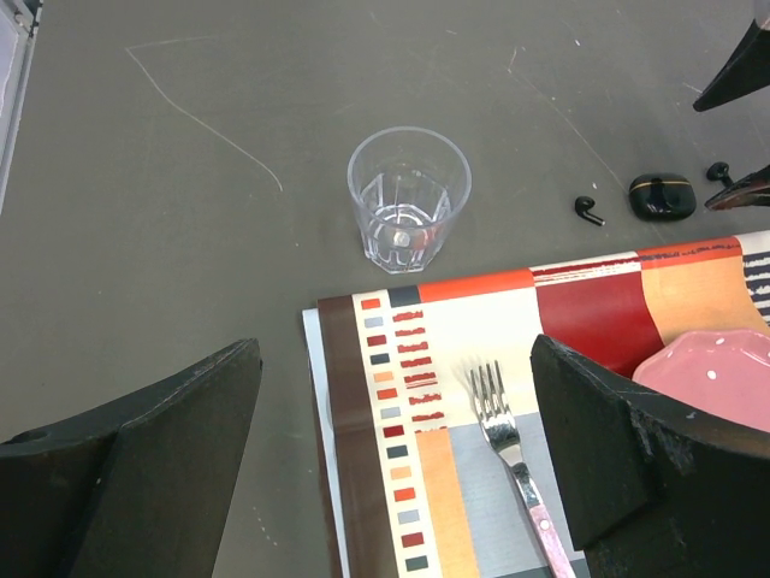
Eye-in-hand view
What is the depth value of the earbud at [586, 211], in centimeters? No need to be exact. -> 41 cm.
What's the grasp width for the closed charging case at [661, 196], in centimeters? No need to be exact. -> 6 cm.
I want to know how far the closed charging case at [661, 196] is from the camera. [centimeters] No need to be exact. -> 40 cm.
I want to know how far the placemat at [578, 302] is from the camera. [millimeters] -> 372 mm.
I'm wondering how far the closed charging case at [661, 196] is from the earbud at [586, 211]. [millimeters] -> 63 mm.
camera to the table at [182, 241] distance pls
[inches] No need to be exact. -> 15 in.
